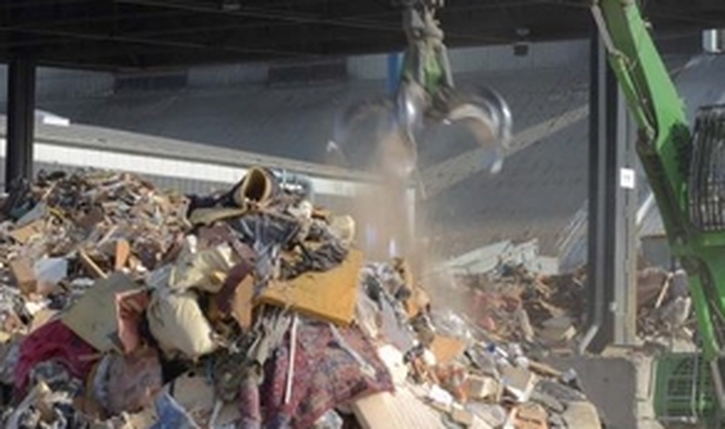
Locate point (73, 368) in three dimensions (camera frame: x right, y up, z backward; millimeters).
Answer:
(-2391, -1274, -19710)

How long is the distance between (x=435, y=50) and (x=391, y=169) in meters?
1.38

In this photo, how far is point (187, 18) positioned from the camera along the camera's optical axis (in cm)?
4464

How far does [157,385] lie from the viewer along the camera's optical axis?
753 inches

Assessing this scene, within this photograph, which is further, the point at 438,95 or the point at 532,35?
the point at 532,35

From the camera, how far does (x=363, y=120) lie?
863 inches

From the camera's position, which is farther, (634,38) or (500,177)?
(500,177)

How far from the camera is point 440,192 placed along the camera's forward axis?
192ft

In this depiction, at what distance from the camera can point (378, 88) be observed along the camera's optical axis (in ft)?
208

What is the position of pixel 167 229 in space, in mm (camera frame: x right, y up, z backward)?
(-1993, -153, -24337)

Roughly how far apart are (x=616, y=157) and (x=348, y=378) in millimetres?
9396

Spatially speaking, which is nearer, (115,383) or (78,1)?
(115,383)

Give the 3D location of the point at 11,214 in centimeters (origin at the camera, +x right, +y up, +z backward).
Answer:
(-401, 0, -2723)

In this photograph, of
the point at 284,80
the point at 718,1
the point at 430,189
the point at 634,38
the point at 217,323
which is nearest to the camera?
the point at 217,323

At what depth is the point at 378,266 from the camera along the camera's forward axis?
2300 cm

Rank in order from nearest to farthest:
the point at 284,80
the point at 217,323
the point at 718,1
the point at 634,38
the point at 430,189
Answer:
the point at 217,323
the point at 634,38
the point at 718,1
the point at 430,189
the point at 284,80

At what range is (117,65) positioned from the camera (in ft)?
162

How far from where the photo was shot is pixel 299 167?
5694cm

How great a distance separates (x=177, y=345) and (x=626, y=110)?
10.1 m

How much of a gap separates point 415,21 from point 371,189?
377 cm

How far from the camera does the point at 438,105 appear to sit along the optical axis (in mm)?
21944

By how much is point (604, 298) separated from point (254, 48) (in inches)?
798

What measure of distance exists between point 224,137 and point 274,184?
44.1 m
